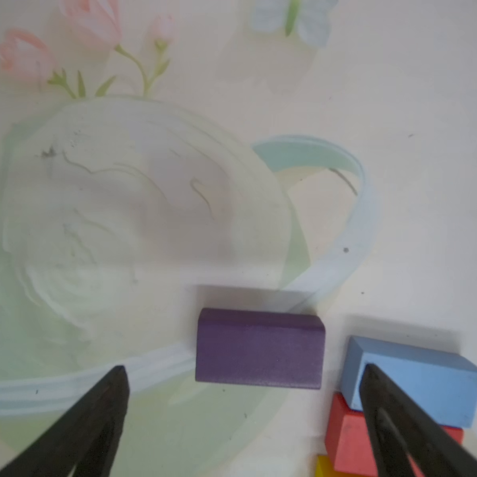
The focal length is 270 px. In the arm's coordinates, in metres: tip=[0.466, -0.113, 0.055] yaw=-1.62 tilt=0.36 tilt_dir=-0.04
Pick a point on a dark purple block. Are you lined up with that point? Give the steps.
Dark purple block: pixel (260, 348)
Going straight down, the gripper lands at: (248, 336)
Gap right in the picture ≈ 0.005 m
Gap up in the picture ≈ -0.006 m
Picture right, in the arm's axes = (cos(yaw), sin(yaw)) = (cos(-1.62), sin(-1.62)) = (-0.049, -0.999)
Picture up, in the arm's axes = (-sin(yaw), cos(yaw)) = (0.999, -0.049)
Move = gap right × picture right + gap up × picture up = 0.005 × (-0.049, -0.999) + (-0.006) × (0.999, -0.049) = (-0.006, -0.005) m
Goal = tip + move = (0.466, -0.113) + (-0.006, -0.005) = (0.460, -0.118) m
Distance to move = √((-0.006)² + (-0.005)²) = 0.008 m
Lined up (within 0.02 m)? 0.008 < 0.02, so yes
